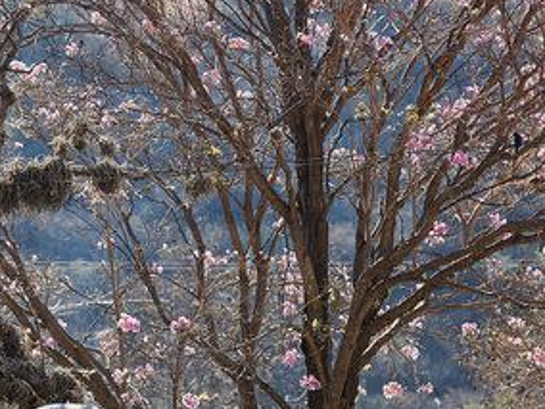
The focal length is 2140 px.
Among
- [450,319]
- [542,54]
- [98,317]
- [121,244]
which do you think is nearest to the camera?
[542,54]

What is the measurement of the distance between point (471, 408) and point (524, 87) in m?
17.7

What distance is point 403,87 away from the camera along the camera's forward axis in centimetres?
2345

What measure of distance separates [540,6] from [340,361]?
414 centimetres

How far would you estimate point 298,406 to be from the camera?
4150 centimetres

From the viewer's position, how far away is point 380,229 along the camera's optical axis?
2286cm

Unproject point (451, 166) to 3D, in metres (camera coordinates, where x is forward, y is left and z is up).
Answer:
(23.46, -1.94, 0.41)

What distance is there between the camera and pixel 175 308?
1174 inches

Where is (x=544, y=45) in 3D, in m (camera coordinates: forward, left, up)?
(21.96, -2.73, 1.60)

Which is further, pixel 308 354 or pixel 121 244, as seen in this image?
pixel 121 244

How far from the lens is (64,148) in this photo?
2406 centimetres

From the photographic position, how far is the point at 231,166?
23.3 m

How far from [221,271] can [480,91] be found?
21.3 feet

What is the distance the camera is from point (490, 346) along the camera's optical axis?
26732 mm

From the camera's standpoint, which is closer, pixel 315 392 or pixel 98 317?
pixel 315 392

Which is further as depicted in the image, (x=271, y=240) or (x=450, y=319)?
(x=450, y=319)

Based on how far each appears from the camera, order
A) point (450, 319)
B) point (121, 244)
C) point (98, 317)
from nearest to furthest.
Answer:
point (121, 244) → point (450, 319) → point (98, 317)

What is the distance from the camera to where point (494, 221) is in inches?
1115

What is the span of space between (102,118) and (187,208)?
162 centimetres

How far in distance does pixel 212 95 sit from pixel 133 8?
2094mm

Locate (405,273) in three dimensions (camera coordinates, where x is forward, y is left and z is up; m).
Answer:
(22.60, -1.39, -0.72)

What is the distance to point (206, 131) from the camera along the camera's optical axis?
2297cm

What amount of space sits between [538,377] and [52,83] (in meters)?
7.19
